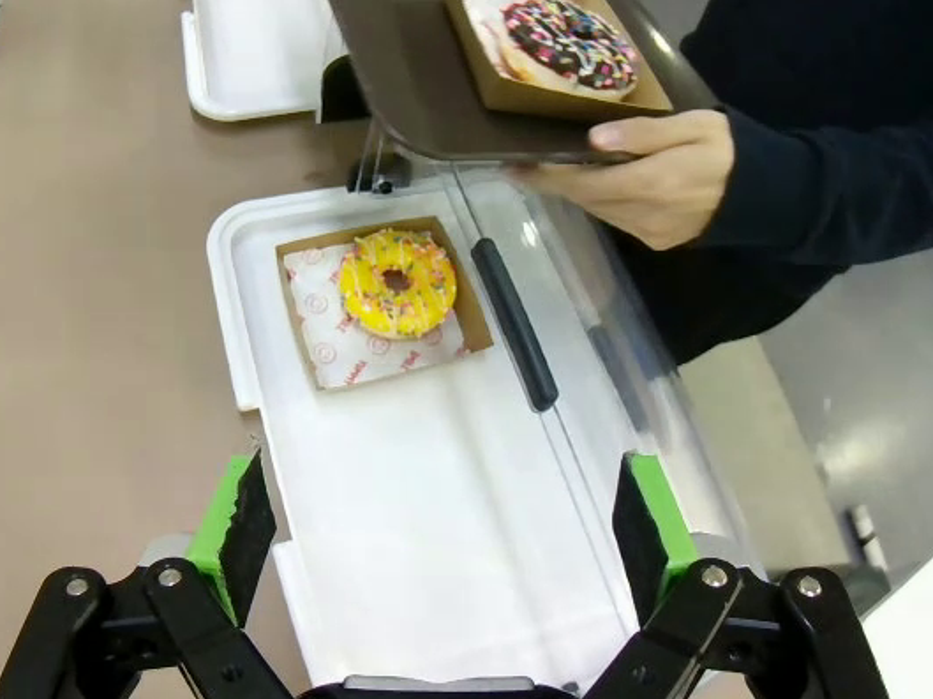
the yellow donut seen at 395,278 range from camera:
51 centimetres
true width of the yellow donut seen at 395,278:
9 centimetres
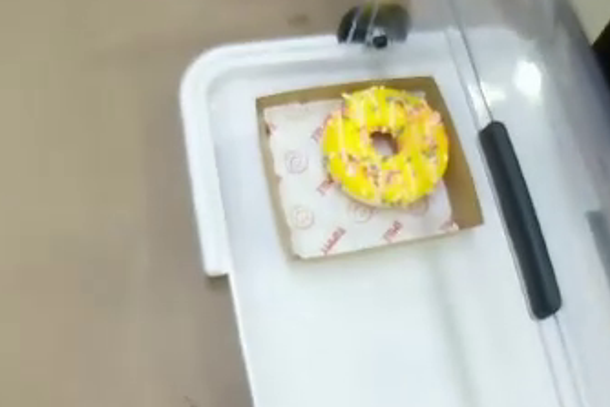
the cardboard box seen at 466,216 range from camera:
48 centimetres
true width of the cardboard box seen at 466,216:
15 centimetres
